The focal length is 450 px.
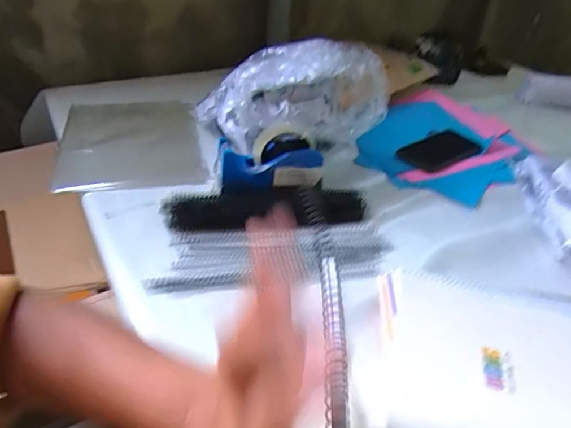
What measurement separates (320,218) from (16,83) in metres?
0.829

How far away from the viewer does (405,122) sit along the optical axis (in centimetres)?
90.0

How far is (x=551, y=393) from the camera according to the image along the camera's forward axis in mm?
428

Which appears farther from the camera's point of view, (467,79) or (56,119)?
(467,79)

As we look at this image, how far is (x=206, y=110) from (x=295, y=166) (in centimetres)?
24.5

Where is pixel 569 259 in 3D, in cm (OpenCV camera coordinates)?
(36.9, 5.9, 59.3)

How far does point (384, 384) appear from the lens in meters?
0.435

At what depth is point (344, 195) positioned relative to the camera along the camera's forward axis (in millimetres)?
676

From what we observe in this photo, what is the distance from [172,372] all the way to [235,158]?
1.472 feet

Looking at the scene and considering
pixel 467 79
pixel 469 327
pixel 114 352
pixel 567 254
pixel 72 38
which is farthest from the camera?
pixel 467 79

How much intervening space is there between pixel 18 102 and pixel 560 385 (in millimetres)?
1188

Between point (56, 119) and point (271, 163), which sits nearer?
point (271, 163)

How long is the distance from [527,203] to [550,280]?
14.5 cm

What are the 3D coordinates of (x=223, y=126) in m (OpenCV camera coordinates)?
(-0.102, -0.143, 0.733)

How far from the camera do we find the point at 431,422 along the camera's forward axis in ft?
1.306

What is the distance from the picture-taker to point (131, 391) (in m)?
0.258

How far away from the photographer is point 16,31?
36.52 inches

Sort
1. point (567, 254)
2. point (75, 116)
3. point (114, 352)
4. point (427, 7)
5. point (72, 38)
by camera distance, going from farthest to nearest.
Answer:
point (427, 7)
point (72, 38)
point (75, 116)
point (567, 254)
point (114, 352)

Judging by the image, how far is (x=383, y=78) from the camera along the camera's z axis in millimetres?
661

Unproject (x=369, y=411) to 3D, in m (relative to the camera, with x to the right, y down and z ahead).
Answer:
(0.077, 0.182, 0.416)

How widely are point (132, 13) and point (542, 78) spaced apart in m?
0.956

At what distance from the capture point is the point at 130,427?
10.03 inches

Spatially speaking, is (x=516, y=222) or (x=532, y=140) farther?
(x=532, y=140)
